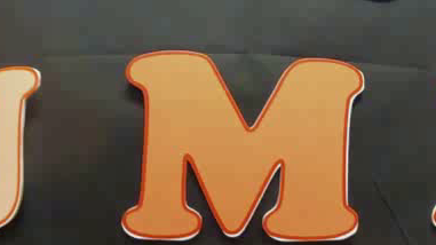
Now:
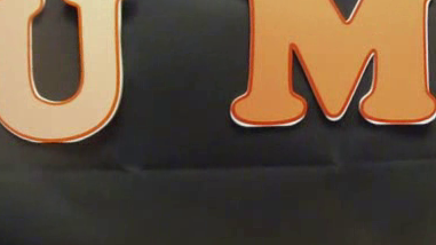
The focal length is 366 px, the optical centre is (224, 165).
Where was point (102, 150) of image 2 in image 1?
[9, 242]
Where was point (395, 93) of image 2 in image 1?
[305, 207]
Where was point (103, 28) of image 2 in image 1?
[9, 126]
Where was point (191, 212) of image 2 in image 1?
out of view
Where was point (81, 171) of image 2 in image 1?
out of view
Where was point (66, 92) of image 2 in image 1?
out of view
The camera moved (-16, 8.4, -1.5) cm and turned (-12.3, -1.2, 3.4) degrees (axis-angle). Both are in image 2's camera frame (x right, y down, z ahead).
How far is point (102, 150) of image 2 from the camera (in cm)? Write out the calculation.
Same point in image 1: (9, 242)
Lens distortion: too large to triangulate
Estimated depth: about 61.2 cm
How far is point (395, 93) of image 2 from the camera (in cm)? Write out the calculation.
Same point in image 1: (305, 207)
Lens distortion: too large to triangulate
Estimated depth: about 58.4 cm
